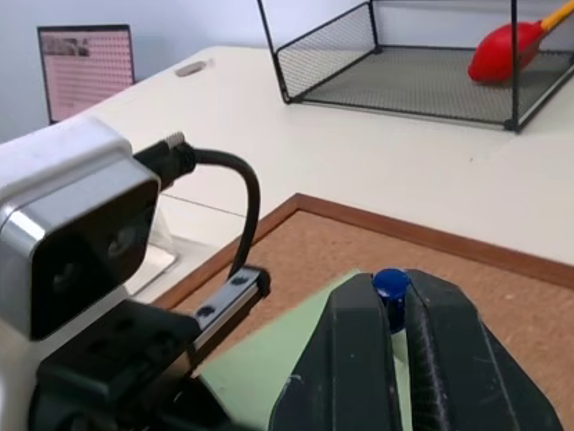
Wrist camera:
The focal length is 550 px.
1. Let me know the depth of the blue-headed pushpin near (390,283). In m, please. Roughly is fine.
The distance between the lens and the blue-headed pushpin near (390,283) is 0.10 metres.
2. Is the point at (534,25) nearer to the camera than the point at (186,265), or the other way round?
The point at (186,265) and the point at (534,25) differ in depth, and the closer of them is the point at (186,265).
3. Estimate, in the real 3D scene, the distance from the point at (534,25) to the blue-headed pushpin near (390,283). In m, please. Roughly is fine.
Measured in 3D, the distance from the point at (534,25) to the blue-headed pushpin near (390,283) is 0.50 metres.
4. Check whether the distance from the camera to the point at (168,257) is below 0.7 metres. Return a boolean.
true
